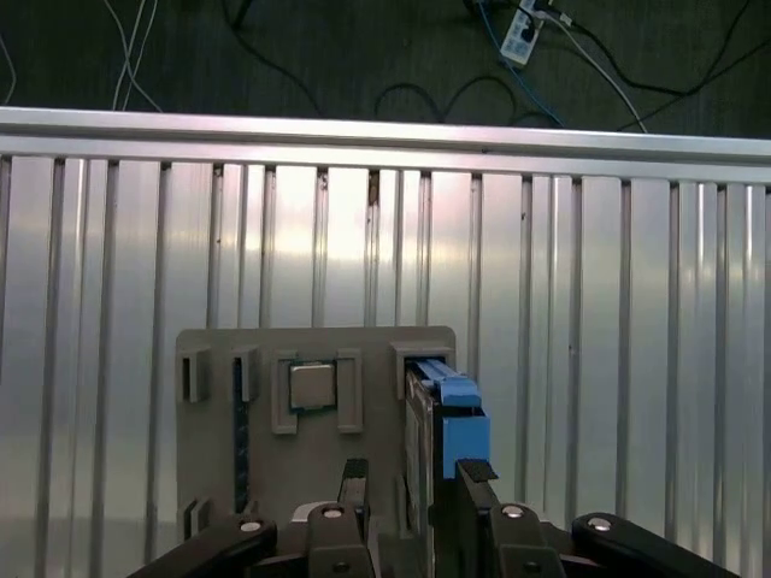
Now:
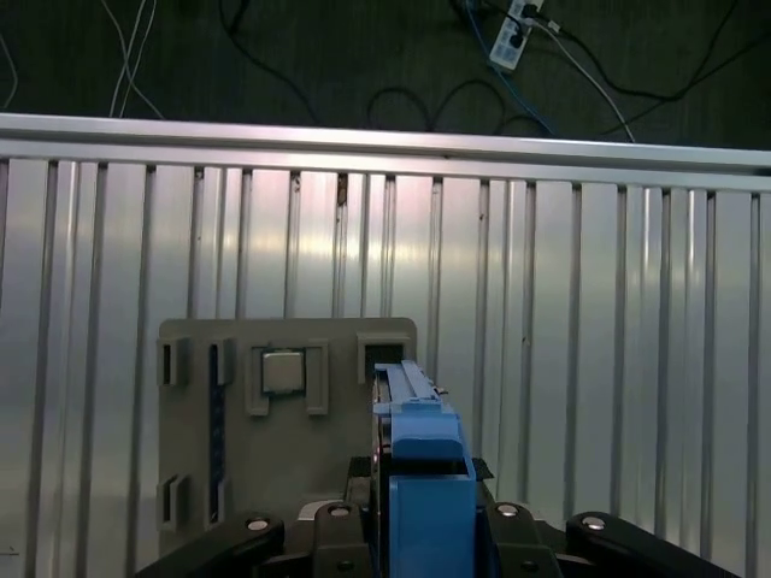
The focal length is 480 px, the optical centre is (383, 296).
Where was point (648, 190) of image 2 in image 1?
[702, 186]
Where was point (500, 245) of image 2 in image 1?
[544, 246]
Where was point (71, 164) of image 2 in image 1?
[79, 161]
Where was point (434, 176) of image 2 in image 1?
[472, 172]
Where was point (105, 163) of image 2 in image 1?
[116, 160]
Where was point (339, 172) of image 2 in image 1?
[370, 169]
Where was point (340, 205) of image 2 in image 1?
[371, 204]
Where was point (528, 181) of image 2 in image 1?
[573, 177]
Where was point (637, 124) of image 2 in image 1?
[653, 121]
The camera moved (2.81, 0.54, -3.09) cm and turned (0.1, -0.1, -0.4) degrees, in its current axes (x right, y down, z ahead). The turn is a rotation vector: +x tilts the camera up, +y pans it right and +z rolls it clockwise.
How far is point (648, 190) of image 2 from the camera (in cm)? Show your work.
Same point in image 1: (702, 186)
Lens distortion: small
With the camera's turn undone = (702, 186) rotated by (-0.1, 0.1, 0.4) degrees = (704, 189)
Disparity in x = 704 − 648 = 56 px
Pixels from centre = 704 − 383 = 321 px
Depth = (focal length × move right − pixels from centre × move ahead) / disparity = (480 × 2.81 − 321 × (-3.09)) / 56 = (1348.8 − (-991.89)) / 56 = 2340.69 / 56 = 41.8 cm
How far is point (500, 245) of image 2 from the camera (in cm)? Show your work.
Same point in image 1: (544, 246)
Lens distortion: small
With the camera's turn undone = (544, 246) rotated by (-0.1, 0.1, 0.4) degrees = (545, 248)
Disparity in x = 545 − 500 = 45 px
Pixels from centre = 545 − 383 = 162 px
Depth = (focal length × move right − pixels from centre × move ahead) / disparity = (480 × 2.81 − 162 × (-3.09)) / 45 = (1348.8 − (-500.58)) / 45 = 1849.38 / 45 = 41.1 cm
